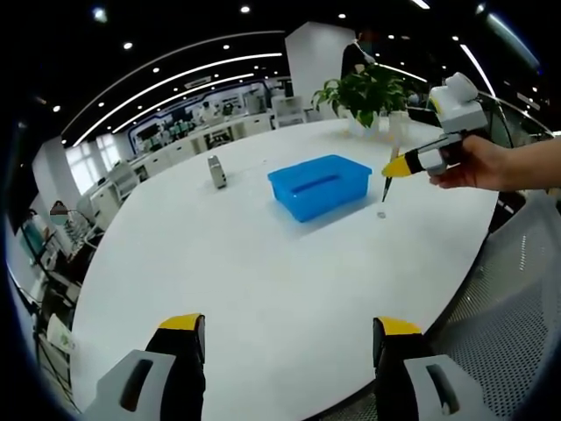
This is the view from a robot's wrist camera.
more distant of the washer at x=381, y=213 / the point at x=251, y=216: The point at x=251, y=216
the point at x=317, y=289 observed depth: 208 millimeters
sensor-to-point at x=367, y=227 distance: 275 millimeters
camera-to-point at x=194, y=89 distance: 3781 millimeters
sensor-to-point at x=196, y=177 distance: 592 millimeters
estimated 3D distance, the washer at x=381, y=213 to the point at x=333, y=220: 89 millimeters
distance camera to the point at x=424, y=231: 246 millimeters
